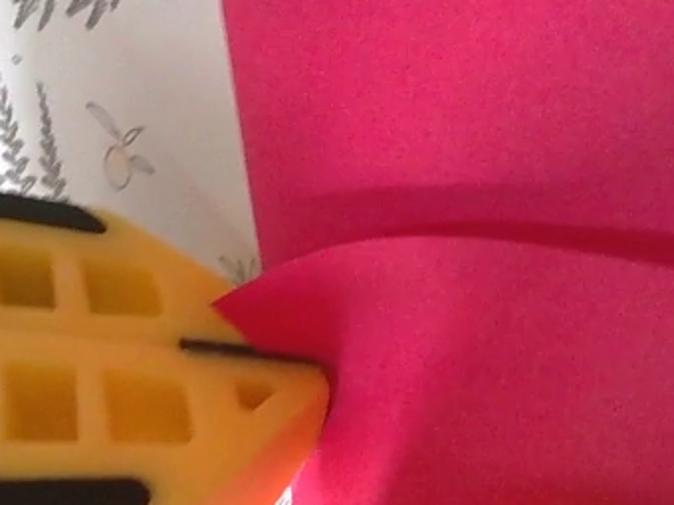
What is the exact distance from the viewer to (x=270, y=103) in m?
0.108

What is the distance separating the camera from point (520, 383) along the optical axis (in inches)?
3.37

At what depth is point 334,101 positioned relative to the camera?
99mm

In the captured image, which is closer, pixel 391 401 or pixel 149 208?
pixel 391 401

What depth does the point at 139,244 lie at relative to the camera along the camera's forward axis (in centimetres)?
10.8

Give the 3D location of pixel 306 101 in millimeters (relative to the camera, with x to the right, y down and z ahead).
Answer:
(-4, -20, 103)

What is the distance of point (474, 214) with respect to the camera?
0.088 m

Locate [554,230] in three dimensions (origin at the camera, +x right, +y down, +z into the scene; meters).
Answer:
(0.023, -0.002, 0.081)

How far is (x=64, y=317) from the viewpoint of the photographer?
0.091 m

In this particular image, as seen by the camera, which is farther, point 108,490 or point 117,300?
point 117,300

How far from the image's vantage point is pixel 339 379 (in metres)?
0.106

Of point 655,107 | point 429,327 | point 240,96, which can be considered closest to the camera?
point 655,107

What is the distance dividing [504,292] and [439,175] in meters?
0.016

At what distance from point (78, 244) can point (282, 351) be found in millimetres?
31

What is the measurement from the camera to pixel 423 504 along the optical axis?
99 mm

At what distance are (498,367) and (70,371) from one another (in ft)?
0.157

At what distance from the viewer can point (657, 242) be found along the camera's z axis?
0.074m

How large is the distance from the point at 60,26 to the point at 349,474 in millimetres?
98

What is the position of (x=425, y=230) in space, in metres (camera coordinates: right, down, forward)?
(0.010, -0.003, 0.093)

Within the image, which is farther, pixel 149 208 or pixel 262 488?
pixel 149 208

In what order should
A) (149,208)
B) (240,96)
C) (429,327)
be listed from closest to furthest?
1. (429,327)
2. (240,96)
3. (149,208)
